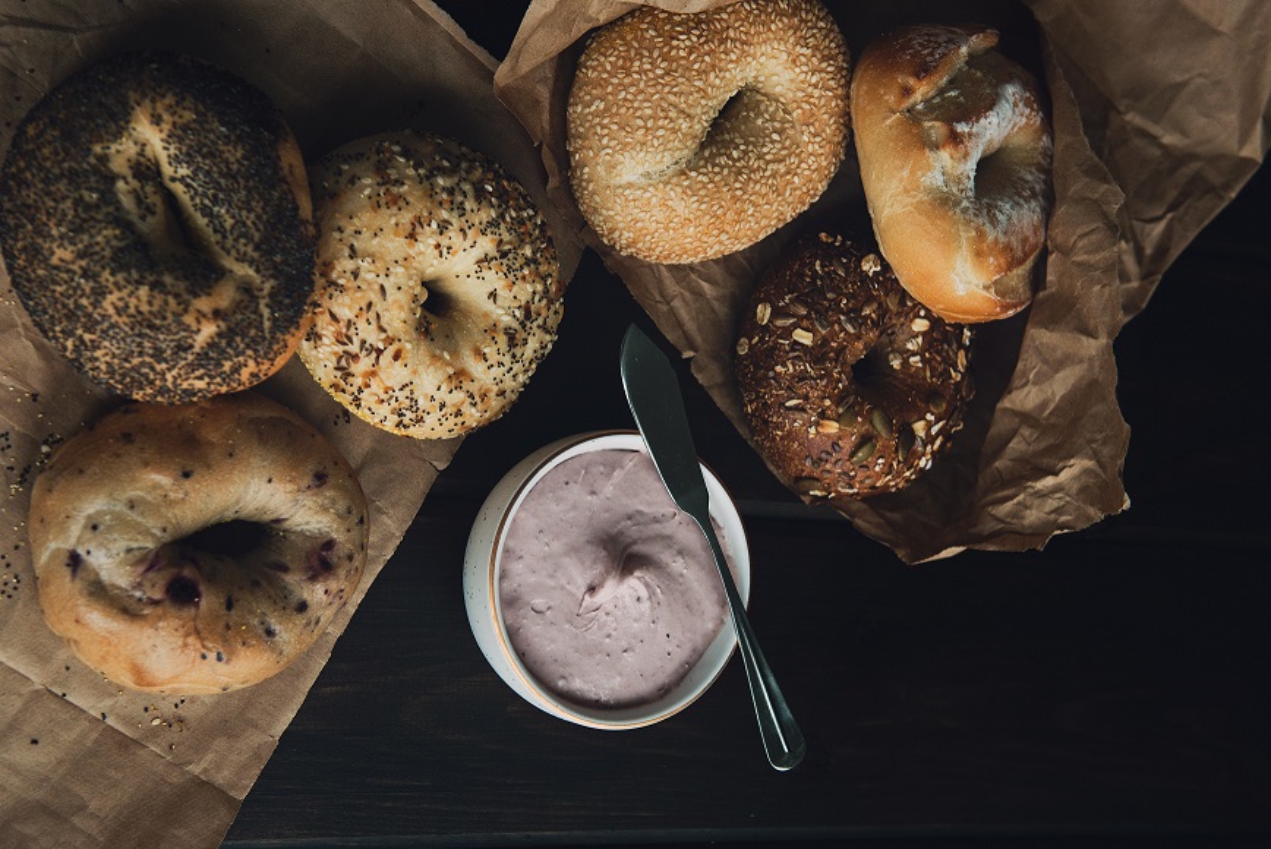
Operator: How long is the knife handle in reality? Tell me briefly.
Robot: 8.6 centimeters, roughly.
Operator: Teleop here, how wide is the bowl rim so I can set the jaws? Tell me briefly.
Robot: About 9.3 centimeters, judging by the image.
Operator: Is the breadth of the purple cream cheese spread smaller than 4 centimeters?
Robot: No.
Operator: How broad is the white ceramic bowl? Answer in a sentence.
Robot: I'd estimate 9.3 centimeters.
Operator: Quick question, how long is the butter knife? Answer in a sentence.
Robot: That's around 15.0 centimeters.
